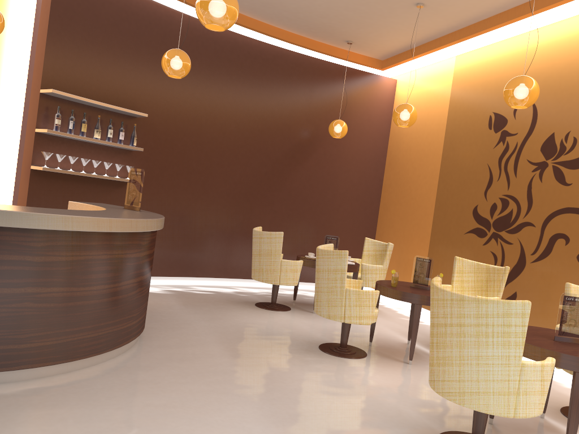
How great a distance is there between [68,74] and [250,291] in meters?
3.79

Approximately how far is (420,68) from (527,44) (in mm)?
2192

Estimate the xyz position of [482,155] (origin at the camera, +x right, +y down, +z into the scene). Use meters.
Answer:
(2.57, -0.82, 6.69)

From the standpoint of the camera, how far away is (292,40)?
7752 mm

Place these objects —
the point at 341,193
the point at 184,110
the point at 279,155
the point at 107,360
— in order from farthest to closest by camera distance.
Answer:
the point at 341,193 > the point at 279,155 > the point at 184,110 > the point at 107,360

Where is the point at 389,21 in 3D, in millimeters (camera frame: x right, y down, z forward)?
(1349, -2649, 6779)

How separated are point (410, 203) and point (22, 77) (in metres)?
5.78

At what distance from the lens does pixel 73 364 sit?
3504 mm

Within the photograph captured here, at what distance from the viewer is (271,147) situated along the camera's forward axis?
796cm

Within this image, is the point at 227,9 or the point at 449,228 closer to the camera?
the point at 227,9

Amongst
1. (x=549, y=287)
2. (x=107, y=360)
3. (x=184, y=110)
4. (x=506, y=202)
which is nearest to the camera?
(x=107, y=360)

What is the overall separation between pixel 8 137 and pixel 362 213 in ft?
18.0

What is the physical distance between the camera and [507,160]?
20.6 feet

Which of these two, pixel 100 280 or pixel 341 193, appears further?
pixel 341 193

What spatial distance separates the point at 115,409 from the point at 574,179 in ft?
16.4

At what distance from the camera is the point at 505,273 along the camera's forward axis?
5.36m

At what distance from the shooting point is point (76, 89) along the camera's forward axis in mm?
6005

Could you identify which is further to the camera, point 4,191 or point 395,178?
point 395,178

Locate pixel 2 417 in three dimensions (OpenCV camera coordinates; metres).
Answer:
(-1.56, 1.09, 2.73)

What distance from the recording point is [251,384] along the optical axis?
12.2ft

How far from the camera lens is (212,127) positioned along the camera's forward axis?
7.40m

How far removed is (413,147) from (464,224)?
1.85 metres

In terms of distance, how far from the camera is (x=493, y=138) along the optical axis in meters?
6.53
